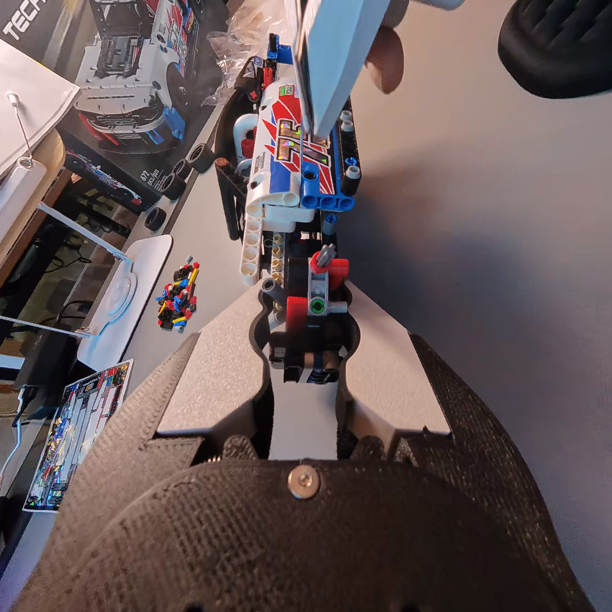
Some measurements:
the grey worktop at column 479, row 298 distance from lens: 0.151 meters
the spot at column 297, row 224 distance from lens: 0.123 meters
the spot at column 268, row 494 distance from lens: 0.048 meters
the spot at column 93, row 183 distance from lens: 0.465 meters
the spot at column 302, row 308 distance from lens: 0.101 meters
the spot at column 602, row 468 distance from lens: 0.105 meters
